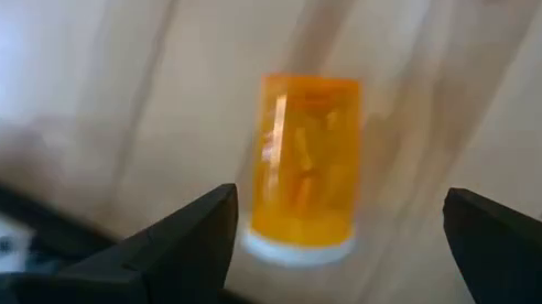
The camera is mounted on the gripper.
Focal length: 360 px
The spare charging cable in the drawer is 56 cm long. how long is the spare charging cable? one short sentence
The spare charging cable is 56 cm long.

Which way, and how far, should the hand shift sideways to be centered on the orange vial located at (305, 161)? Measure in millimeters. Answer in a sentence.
In the left-right direction, the orange vial located at (305, 161) is displaced from the claw by 11 mm left.

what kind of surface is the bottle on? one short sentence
It's on a light wood-look surface.

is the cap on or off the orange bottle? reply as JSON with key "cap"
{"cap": "on"}

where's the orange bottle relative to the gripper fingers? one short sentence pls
The orange bottle is in the gap between the two gripper fingers.

